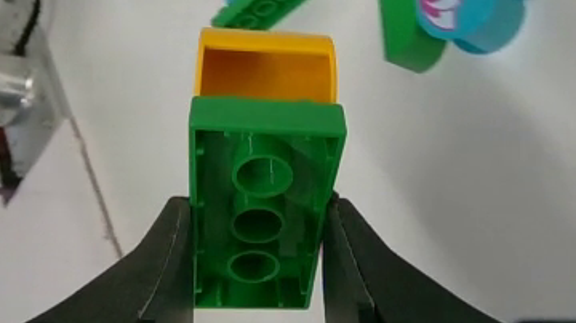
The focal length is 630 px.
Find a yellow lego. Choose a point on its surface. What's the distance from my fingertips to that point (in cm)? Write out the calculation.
Where the fingertips would meet: pixel (262, 214), depth ≈ 14.9 cm
Yellow lego: pixel (242, 63), depth ≈ 15.2 cm
Ahead = object depth - fingertip depth = 15.2 - 14.9 = 0.3 cm
Right of the fingertips ≈ -0.5 cm
Down from the fingertips ≈ -3.6 cm
Distance = sqrt(ahead^2 + right^2 + down^2) = sqrt(0.3^2 + (-0.5)^2 + (-3.6)^2) = 3.6 cm
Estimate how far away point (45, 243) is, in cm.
53.7
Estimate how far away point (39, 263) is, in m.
0.539
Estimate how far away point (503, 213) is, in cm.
27.6
